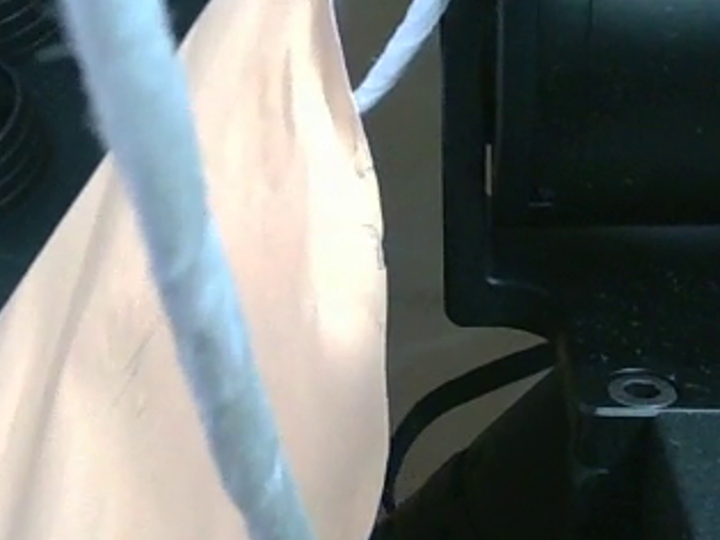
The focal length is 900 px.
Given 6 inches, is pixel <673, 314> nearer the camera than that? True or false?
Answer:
true
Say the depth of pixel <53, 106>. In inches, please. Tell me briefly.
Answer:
20 inches from the camera.
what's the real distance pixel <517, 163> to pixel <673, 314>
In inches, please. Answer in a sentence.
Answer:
I'd say 1 inch.
